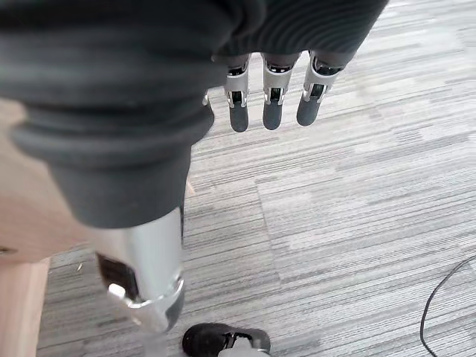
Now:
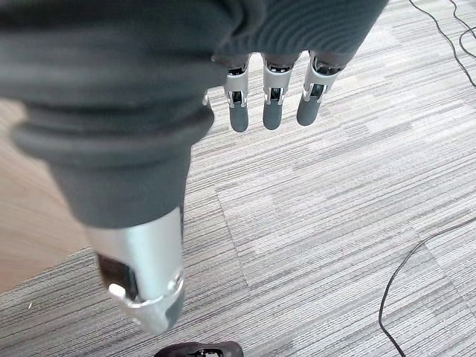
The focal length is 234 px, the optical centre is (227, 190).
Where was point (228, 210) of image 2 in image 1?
[266, 202]
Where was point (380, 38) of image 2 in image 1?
[443, 41]
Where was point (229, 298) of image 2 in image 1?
[260, 288]
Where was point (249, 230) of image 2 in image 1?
[285, 225]
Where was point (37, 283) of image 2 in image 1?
[87, 248]
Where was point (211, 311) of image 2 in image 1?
[242, 297]
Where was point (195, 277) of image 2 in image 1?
[230, 263]
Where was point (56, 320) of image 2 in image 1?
[99, 285]
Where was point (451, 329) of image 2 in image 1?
out of view
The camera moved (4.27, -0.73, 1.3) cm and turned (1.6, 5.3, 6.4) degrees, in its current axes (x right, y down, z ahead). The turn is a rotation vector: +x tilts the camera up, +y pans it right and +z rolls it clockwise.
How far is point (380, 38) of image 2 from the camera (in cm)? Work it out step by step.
In image 1: (443, 41)
Lens distortion: small
Corrected for the turn = (443, 41) rotated by (-1.6, -5.3, -6.4) degrees = (387, 40)
Shift in x = 387 − 380 = 7 px, too small to triangulate
Depth by eye ≈ 76.8 cm
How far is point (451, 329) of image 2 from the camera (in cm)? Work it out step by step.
In image 1: out of view, so can't triangulate
Depth by eye ≈ 45.7 cm
